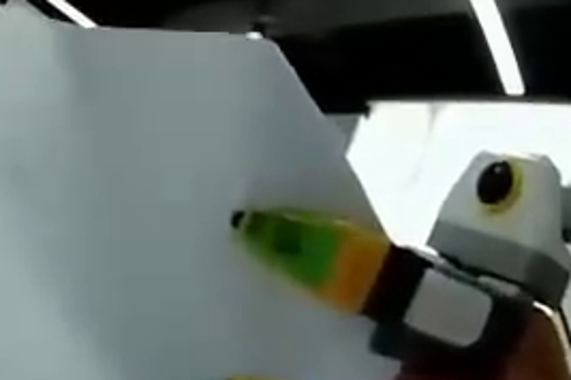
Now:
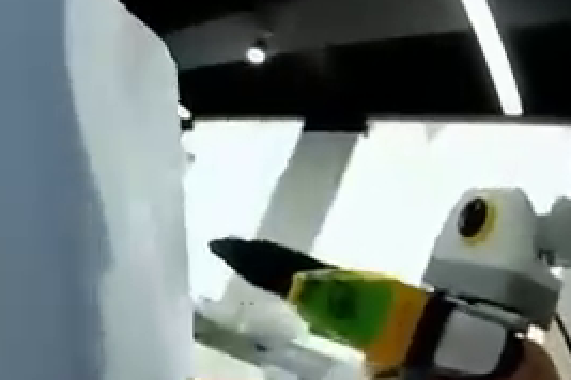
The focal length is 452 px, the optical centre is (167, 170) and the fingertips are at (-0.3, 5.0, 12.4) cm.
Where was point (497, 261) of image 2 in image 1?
[518, 235]
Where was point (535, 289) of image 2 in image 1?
[551, 267]
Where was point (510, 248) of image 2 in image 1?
[534, 223]
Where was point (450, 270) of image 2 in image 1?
[460, 237]
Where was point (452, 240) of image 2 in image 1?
[466, 205]
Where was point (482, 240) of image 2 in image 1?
[504, 210]
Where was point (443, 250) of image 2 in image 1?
[454, 216]
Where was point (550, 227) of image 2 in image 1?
out of view
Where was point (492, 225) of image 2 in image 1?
[518, 195]
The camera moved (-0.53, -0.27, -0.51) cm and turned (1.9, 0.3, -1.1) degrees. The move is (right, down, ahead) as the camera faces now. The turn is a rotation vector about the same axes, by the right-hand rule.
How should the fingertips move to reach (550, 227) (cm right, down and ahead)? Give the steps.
Match in image 1: out of view, so can't triangulate
Depth ≈ 17.1 cm
Right of the camera ≈ 20.1 cm
Down from the camera ≈ 3.0 cm
From the fingertips = (right, down, depth) - fingertips = (20.1, 3.0, 17.1) - (-0.3, 5.0, 12.4) = (20.4, -2.0, 4.7) cm
Would closing now pinch that exact spot? no
